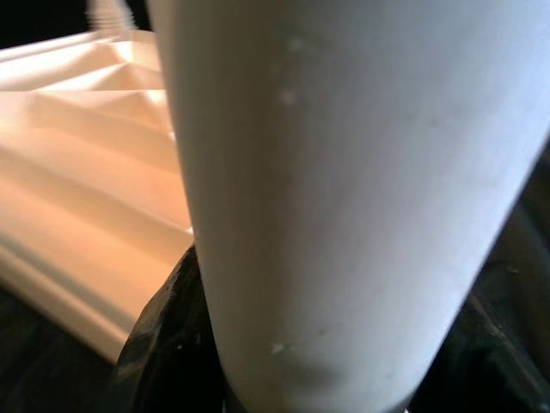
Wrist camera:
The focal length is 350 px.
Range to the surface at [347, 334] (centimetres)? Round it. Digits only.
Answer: 5
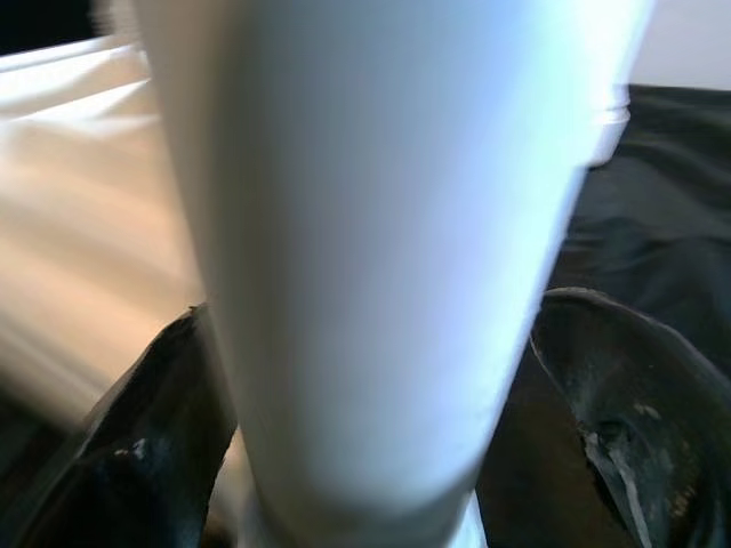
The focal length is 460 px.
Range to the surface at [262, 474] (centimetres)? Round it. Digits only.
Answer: 7
